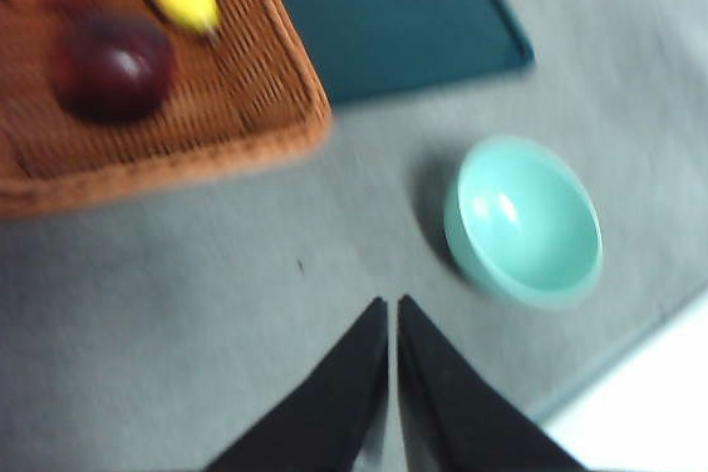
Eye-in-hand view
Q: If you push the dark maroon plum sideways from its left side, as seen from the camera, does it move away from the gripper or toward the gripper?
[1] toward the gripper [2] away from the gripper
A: [1] toward the gripper
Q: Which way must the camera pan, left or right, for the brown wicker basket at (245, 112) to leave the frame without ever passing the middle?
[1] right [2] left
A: [1] right
